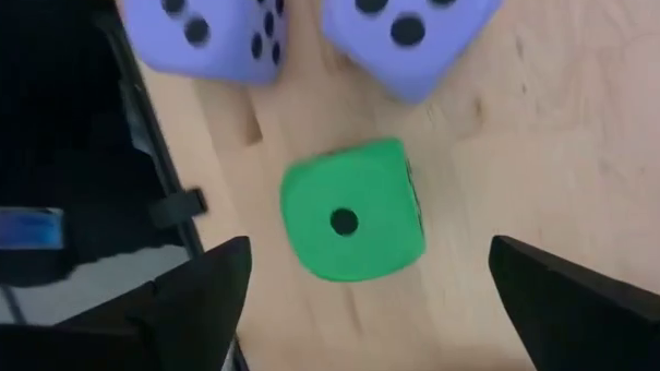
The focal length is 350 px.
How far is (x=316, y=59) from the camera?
0.270 meters

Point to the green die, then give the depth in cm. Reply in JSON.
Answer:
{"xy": [354, 214], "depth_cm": 20.5}

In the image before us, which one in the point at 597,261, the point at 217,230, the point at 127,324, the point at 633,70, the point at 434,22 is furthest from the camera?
the point at 217,230

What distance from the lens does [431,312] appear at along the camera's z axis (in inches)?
11.34

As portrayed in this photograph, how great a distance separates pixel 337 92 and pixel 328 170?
94 millimetres

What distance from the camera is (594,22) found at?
22.5 centimetres

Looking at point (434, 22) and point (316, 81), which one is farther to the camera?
point (316, 81)

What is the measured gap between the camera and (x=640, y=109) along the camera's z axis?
228mm

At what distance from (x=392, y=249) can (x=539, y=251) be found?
118mm

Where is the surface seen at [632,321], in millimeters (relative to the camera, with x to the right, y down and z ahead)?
(52, 23, 60)

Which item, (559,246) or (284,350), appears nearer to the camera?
(559,246)

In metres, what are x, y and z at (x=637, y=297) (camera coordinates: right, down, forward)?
(0.059, 0.021, 0.066)

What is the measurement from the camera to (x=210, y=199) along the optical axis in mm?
316

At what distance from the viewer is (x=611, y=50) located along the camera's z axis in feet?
0.739

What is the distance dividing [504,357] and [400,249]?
16.1cm

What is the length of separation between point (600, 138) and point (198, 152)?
0.305 meters

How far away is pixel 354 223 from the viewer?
20.6cm

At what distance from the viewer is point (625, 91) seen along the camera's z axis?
228mm
